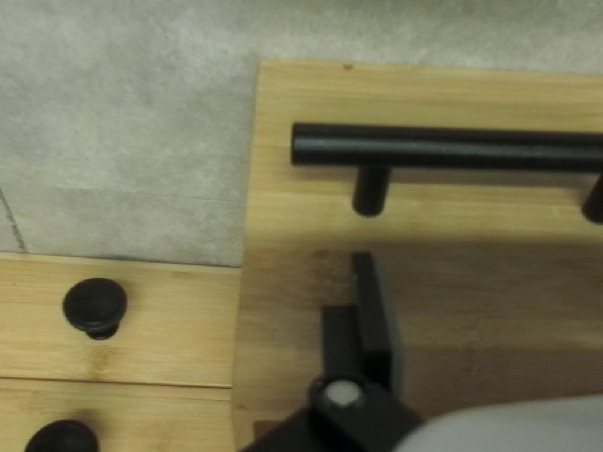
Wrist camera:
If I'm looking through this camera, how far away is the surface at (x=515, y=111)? 23.2 cm.
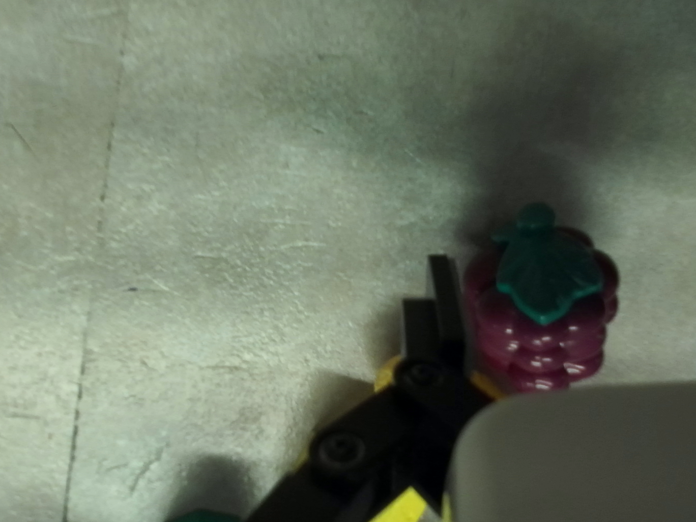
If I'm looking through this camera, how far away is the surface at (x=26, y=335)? 17.7 cm.
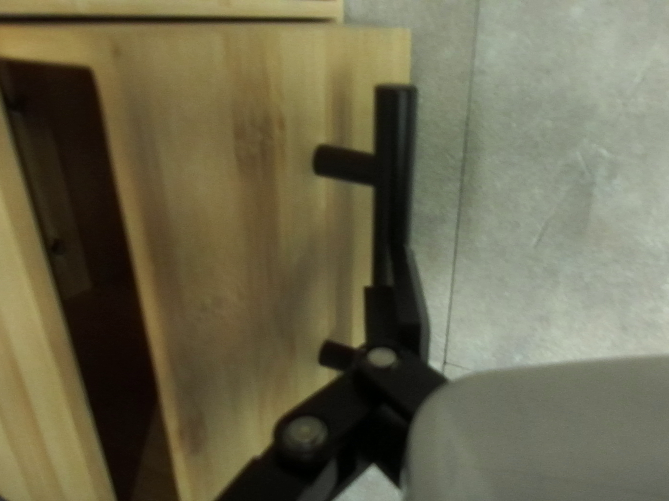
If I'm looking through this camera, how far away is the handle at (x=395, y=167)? 14.5 cm.
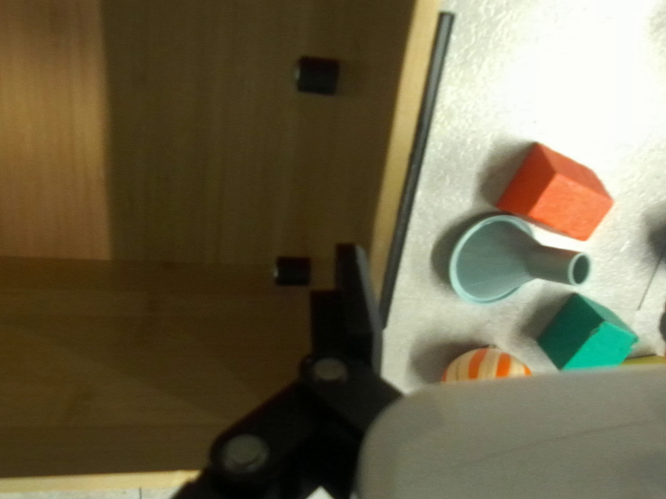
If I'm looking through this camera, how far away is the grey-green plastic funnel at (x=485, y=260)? 30.9 cm.
